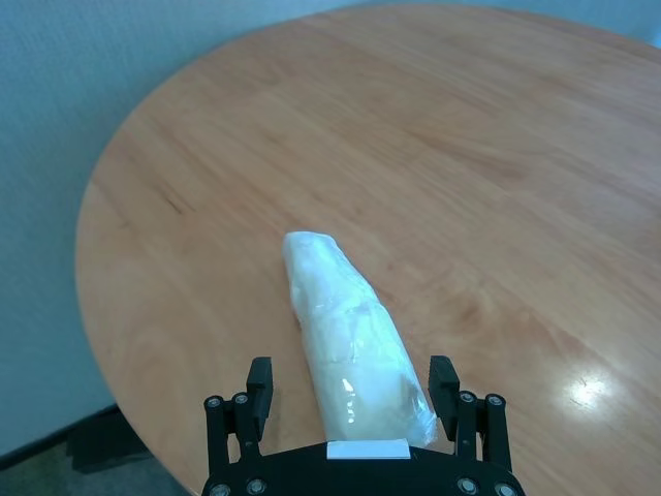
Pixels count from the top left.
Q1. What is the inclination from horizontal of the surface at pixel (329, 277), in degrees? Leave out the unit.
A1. 10

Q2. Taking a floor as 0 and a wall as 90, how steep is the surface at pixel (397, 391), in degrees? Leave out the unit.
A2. 15

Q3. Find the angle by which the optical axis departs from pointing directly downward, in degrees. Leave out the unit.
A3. 39

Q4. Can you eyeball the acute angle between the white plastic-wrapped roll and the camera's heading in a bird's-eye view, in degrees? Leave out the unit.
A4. 15

